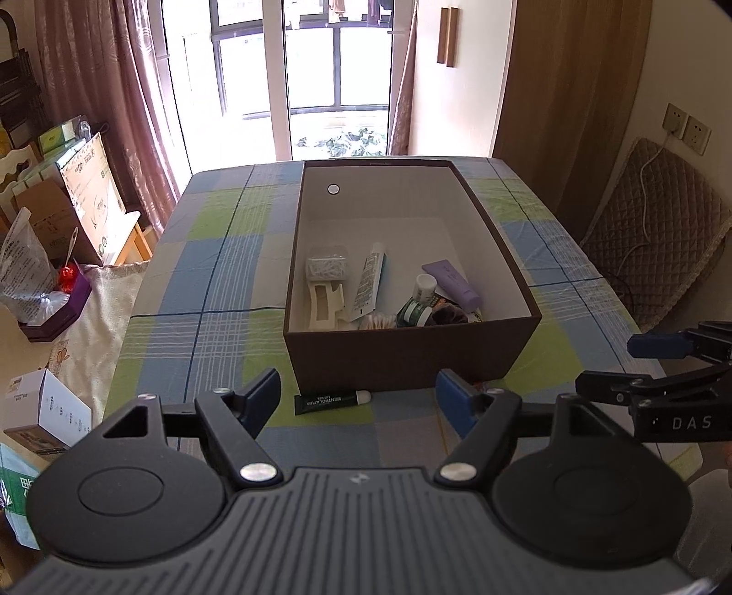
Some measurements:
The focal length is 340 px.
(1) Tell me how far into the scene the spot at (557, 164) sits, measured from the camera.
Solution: 84.1 centimeters from the camera.
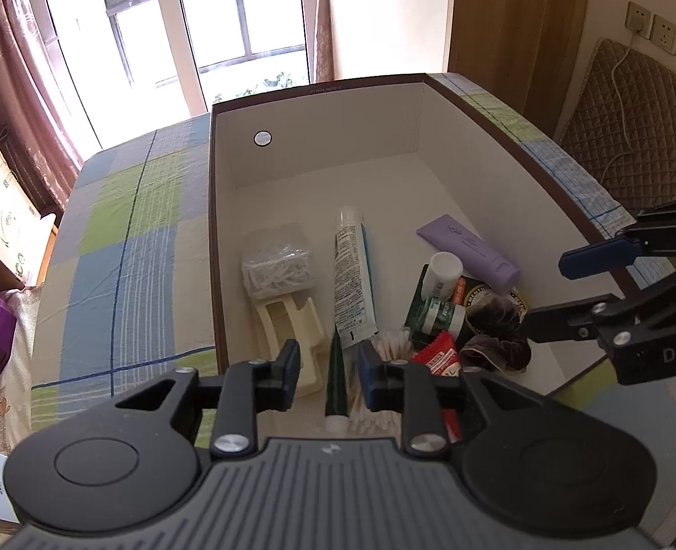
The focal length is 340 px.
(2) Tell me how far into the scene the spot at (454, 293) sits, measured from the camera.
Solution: 28.9 centimeters from the camera.
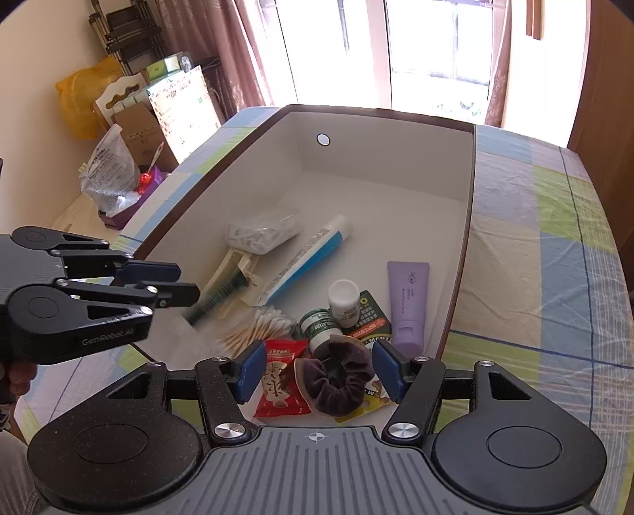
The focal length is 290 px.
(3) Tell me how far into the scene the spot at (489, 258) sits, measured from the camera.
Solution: 29.6 centimeters from the camera.
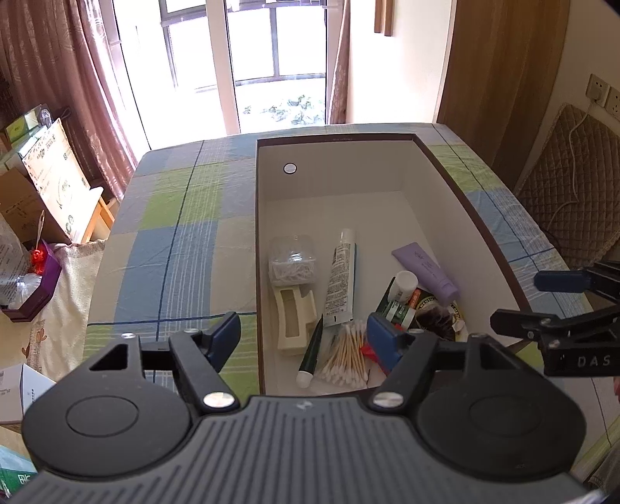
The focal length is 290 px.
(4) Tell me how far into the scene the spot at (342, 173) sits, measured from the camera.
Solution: 44.3 centimeters from the camera.
